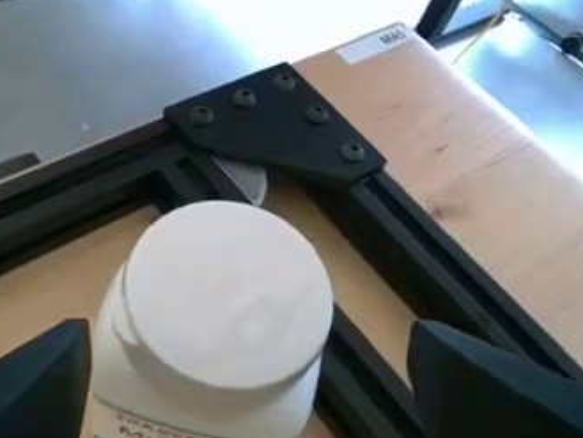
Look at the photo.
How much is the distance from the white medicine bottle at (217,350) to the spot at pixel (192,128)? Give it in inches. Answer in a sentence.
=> The segment joining the white medicine bottle at (217,350) and the spot at pixel (192,128) has a length of 5 in.
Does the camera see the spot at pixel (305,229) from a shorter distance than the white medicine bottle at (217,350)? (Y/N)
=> N.
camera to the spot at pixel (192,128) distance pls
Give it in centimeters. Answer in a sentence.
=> The spot at pixel (192,128) is at a depth of 21 cm.
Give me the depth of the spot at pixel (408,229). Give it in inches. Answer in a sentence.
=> Along the camera's viewing axis, the spot at pixel (408,229) is 9 in out.
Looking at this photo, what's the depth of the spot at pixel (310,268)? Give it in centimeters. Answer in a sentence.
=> From the lens, the spot at pixel (310,268) is about 11 cm away.
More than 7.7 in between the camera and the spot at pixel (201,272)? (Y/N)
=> N.
